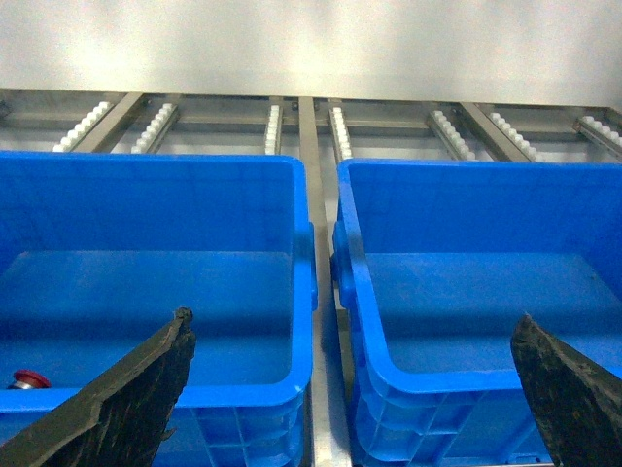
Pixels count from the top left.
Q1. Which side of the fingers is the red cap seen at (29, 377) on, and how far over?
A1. 30.7 cm left

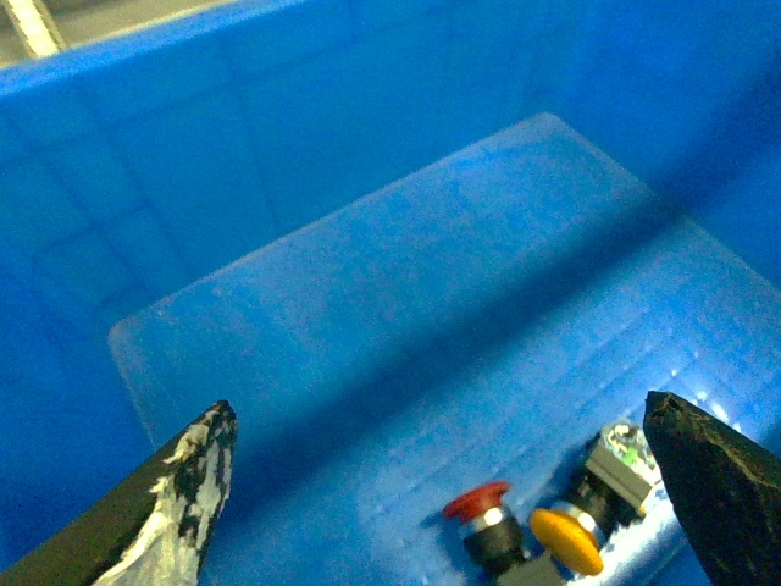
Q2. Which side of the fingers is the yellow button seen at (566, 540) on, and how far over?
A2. 6.6 cm right

